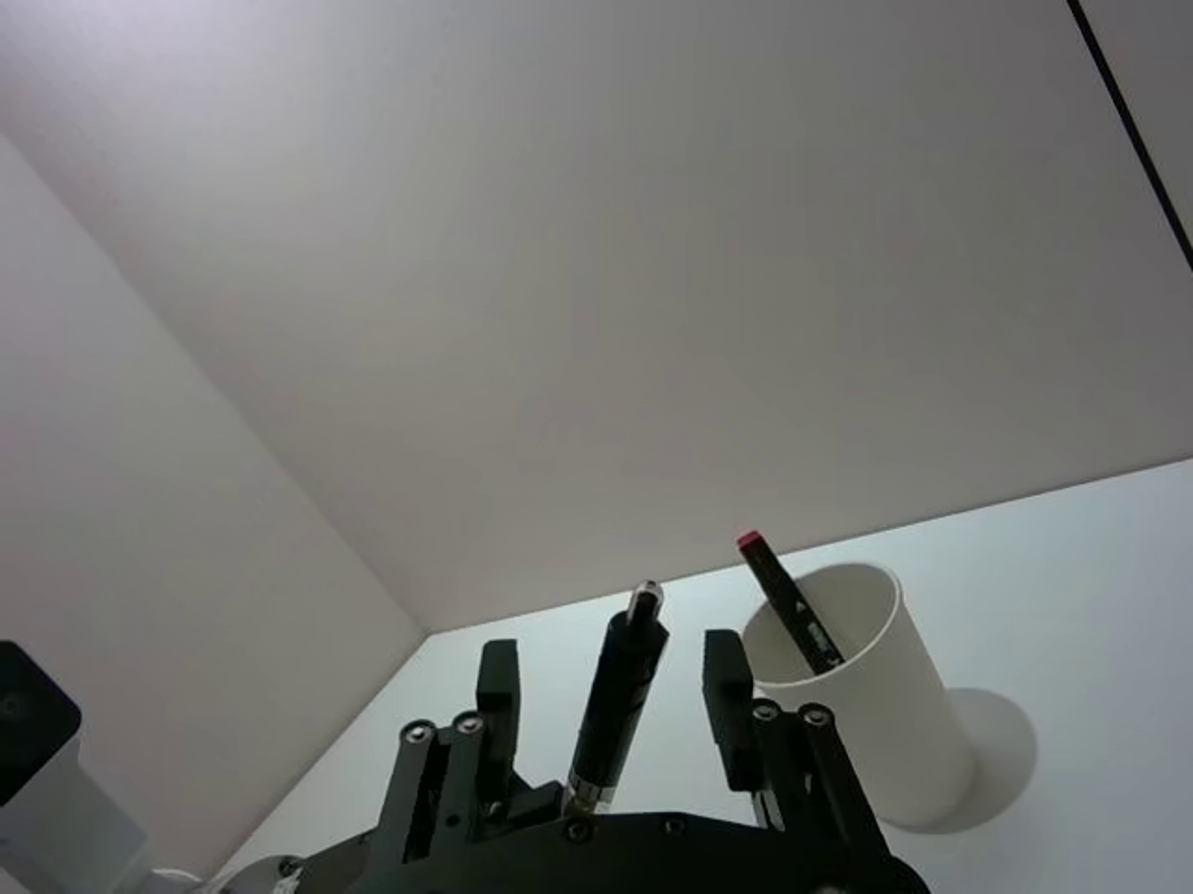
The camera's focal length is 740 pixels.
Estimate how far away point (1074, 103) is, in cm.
38.9
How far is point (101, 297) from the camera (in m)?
0.888
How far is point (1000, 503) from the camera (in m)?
0.527
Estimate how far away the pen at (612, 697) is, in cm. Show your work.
Real size ≈ 1.2 cm
Edge pixels: (590, 691), (644, 706)
Apparent size = √((644 - 590)² + (706 - 691)²) = 56 px
Depth = focal length · real size / apparent size = 740 · 1.2 / 56 = 15.9 cm
